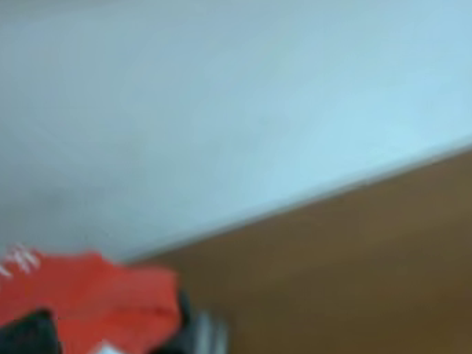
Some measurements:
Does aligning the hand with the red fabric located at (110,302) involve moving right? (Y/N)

N

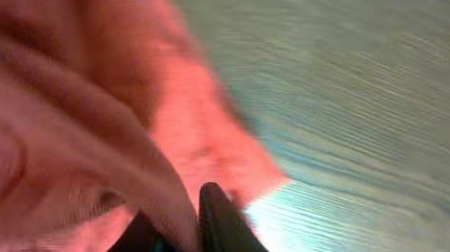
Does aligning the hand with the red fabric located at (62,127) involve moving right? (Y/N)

N

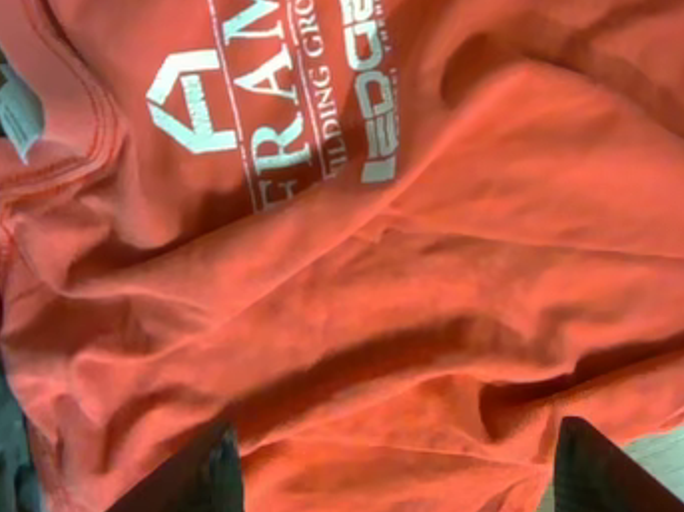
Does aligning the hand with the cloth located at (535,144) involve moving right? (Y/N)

Y

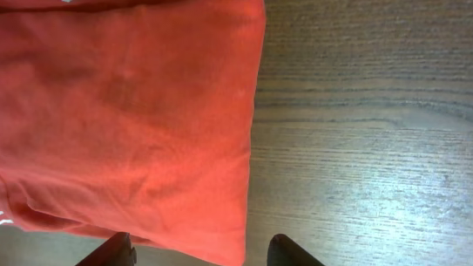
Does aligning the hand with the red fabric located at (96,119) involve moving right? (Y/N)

N

